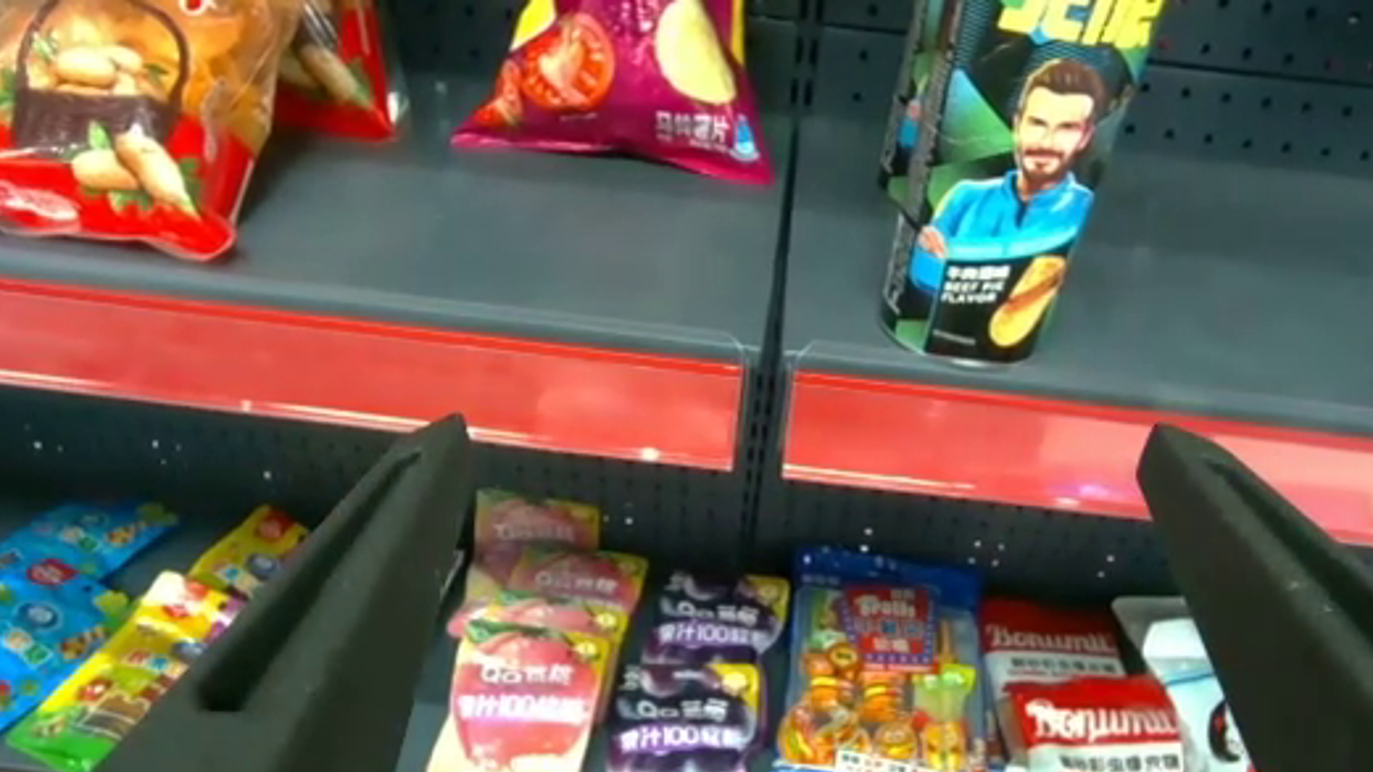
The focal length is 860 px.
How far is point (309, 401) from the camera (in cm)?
32.1
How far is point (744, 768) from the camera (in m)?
0.62
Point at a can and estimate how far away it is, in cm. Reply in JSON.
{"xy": [1039, 64], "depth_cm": 26.0}
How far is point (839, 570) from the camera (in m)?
0.73
